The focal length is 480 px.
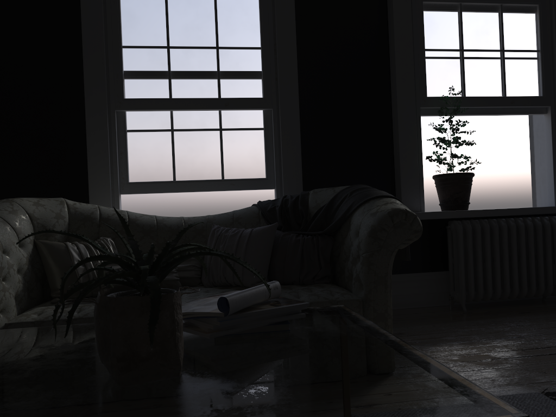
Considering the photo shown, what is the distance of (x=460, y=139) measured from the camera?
4.63 metres

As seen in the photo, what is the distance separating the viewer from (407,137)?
4490 mm

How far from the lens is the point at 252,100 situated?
430 cm

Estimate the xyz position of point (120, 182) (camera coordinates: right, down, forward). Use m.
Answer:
(-1.37, -0.31, 4.18)

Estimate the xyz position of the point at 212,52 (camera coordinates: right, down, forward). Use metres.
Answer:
(-0.58, -1.47, 4.28)

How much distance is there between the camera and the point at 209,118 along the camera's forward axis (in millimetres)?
4326

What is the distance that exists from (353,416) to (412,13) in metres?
4.50

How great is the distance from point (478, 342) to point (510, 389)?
0.92 metres

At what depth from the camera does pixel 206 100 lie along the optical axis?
4244 millimetres

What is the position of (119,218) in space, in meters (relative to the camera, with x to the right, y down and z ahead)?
(-0.35, 0.00, 1.07)

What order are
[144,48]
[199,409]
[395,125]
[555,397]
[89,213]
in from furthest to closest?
[395,125] → [144,48] → [89,213] → [555,397] → [199,409]

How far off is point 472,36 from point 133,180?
3485 millimetres

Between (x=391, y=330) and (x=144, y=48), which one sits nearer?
(x=391, y=330)

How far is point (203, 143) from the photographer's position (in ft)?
14.2

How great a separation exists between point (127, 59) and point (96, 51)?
0.25 meters

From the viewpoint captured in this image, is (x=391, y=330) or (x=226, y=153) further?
(x=226, y=153)

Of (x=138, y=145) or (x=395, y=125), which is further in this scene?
(x=395, y=125)

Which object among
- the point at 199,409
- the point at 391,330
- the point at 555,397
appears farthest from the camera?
the point at 391,330

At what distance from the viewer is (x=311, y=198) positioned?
12.0 feet

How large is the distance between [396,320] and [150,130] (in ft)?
8.84

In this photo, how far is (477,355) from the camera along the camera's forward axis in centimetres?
301

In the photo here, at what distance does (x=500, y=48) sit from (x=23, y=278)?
4596 millimetres

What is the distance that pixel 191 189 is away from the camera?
427 cm
